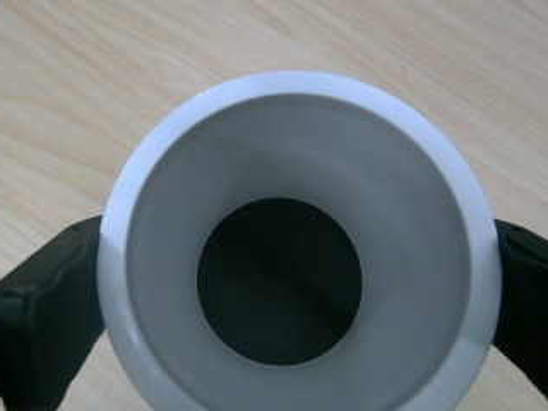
In camera coordinates, point (523, 345) has a depth of 73 millimetres.
In camera coordinates, point (266, 112) has a depth of 91 millimetres.
In camera coordinates, point (43, 214) has a depth of 177 millimetres.
In camera coordinates, point (542, 38) has a depth of 214 millimetres.
In camera coordinates, point (208, 319) has a depth of 149 millimetres.
In camera coordinates, point (406, 321) has a depth of 97 millimetres.
The depth at point (439, 209) is 88 millimetres.
